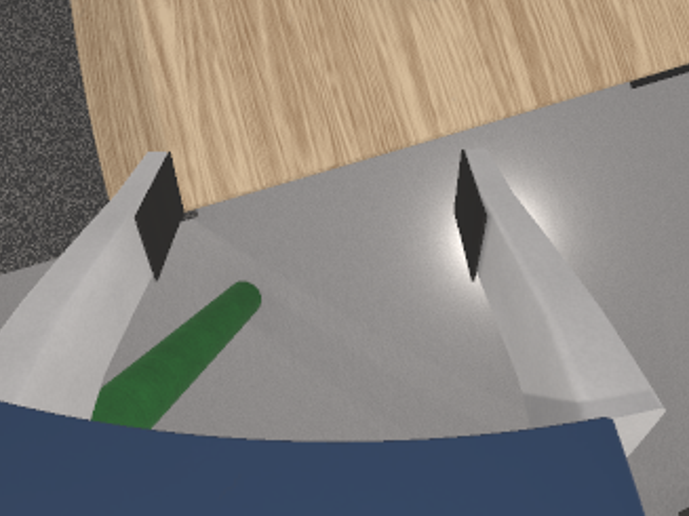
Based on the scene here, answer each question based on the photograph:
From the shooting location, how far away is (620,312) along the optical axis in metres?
1.228

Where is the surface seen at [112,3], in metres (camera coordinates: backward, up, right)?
(-0.274, 0.153, -0.149)

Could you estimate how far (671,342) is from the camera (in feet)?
4.044

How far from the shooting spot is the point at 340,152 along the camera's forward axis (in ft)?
0.915

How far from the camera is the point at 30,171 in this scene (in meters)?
0.653

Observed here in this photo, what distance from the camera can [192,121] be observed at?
0.283 meters

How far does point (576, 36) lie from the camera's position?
0.254 meters

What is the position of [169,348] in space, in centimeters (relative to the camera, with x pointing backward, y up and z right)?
(-81.5, -15.7, -28.5)

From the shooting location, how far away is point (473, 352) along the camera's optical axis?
1.278 metres

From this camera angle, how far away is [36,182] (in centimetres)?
66.5

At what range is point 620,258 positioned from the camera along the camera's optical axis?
1201 mm
